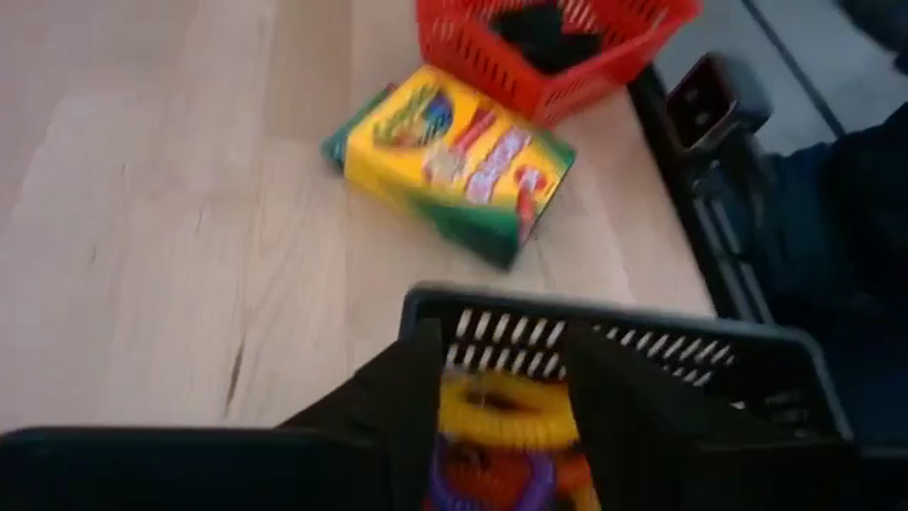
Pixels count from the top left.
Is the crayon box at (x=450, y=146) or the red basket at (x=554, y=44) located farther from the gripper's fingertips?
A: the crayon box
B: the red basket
B
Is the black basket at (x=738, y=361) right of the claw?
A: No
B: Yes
B
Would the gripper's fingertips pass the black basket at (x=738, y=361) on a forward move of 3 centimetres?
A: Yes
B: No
B
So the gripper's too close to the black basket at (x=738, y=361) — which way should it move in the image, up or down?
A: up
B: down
A
